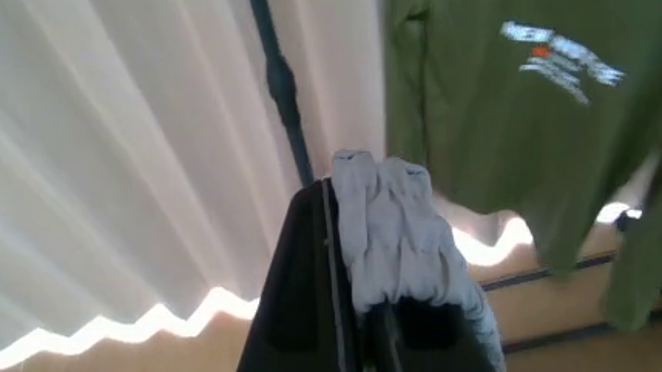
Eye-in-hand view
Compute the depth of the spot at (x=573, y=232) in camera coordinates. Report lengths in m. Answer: Approx. 0.714 m
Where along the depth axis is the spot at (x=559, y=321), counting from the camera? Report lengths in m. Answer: Approx. 1.182 m
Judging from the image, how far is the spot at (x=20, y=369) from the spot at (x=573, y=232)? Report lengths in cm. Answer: Approx. 141.3 cm
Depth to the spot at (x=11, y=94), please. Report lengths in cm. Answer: Approx. 71.2 cm
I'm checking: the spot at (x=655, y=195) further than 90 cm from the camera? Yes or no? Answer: No
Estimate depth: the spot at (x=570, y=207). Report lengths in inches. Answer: Approx. 27.0 in
